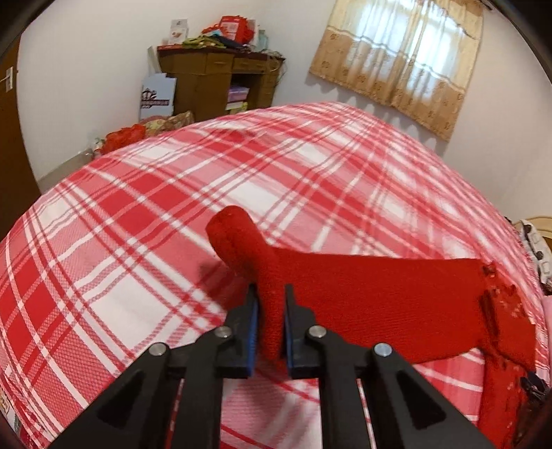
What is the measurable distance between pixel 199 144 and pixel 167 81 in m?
1.557

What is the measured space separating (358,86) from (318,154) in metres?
1.907

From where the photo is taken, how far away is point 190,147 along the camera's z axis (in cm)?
27.2

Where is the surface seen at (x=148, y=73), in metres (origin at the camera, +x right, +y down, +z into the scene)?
(-1.026, -1.257, 1.186)

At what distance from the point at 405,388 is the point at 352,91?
91.00 inches

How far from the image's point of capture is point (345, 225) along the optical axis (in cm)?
23.9

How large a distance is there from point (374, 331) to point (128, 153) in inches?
14.38

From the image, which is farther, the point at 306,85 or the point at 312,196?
the point at 306,85

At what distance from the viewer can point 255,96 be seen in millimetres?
1863

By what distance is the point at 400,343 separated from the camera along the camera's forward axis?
0.139 metres

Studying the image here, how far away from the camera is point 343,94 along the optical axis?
5.918 feet

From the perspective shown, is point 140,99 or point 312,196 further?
point 140,99

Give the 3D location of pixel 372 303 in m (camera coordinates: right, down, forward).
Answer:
(0.085, 0.068, 0.164)

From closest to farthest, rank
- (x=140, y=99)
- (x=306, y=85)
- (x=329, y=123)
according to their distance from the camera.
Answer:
(x=329, y=123)
(x=140, y=99)
(x=306, y=85)

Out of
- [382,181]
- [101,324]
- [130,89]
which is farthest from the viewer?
[130,89]

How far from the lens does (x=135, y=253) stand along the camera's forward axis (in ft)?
0.469

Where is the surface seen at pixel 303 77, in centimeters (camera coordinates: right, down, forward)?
(30.7, -157.7, 187.8)

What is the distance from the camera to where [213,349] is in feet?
0.204

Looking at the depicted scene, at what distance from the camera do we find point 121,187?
0.620 feet

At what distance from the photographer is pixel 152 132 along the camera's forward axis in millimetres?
1278

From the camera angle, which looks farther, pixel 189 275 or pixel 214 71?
pixel 214 71

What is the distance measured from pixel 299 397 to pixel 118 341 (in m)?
0.122

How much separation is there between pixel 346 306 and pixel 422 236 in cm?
22.4
